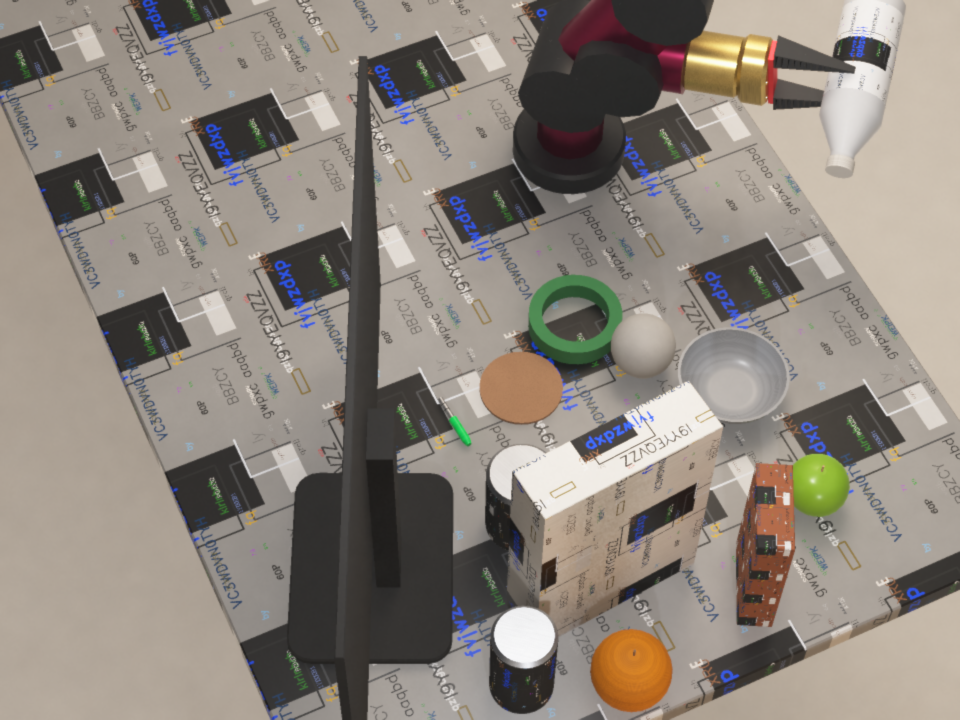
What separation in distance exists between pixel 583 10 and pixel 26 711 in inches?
48.22

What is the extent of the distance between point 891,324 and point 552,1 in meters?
0.614

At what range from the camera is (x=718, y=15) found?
340.2cm

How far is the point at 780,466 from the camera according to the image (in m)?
2.008

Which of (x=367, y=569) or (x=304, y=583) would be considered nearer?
(x=367, y=569)

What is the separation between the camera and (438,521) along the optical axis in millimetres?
2159

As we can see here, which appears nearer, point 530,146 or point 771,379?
point 771,379

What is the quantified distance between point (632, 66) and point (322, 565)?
62.9cm

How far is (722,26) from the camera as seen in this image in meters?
3.389

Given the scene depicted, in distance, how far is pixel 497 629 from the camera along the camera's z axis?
6.465 ft

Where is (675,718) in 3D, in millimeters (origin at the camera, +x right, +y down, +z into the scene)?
(262, 481, 2732)

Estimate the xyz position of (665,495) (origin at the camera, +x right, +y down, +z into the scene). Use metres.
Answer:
(0.179, 0.130, 1.958)

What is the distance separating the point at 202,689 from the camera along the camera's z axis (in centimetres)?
274.9

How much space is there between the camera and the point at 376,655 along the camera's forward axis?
2077 mm

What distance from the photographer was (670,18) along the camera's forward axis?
2.117m

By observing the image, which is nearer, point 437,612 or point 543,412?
point 437,612

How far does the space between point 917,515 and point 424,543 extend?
0.529 meters
